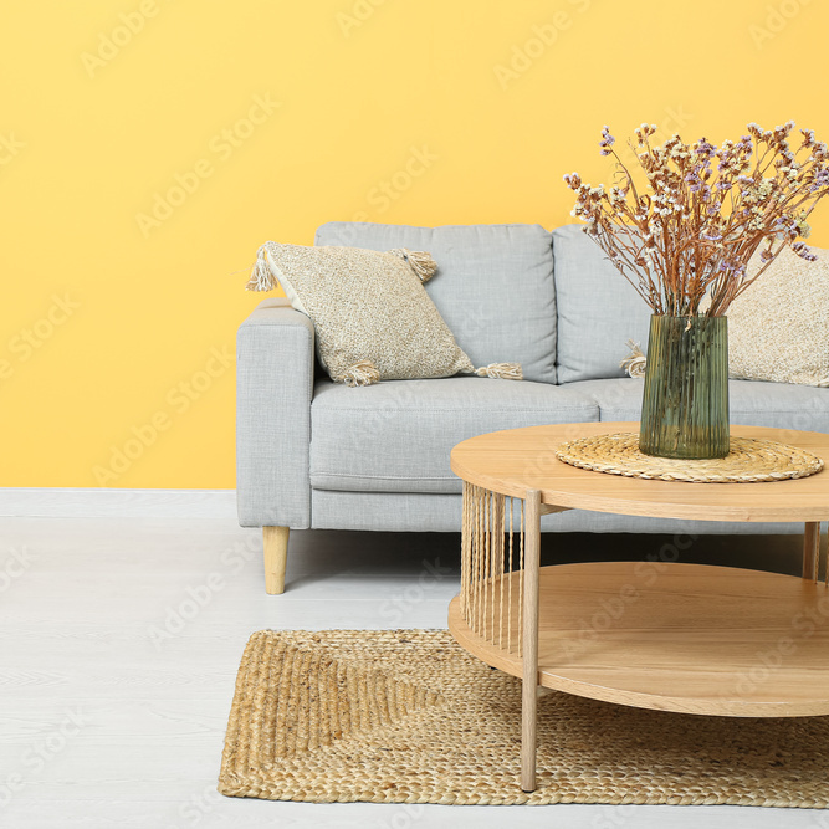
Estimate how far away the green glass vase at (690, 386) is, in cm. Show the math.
Opposite edges: (687, 316), (684, 458)
Actual size: about 23.5 cm
Apparent size = sqrt((687 - 684)^2 + (458 - 316)^2) = 142 px
Focal length: about 1010 px
Depth = focal length * actual size / apparent size = 1010 * 23.5 / 142 = 167.1 cm
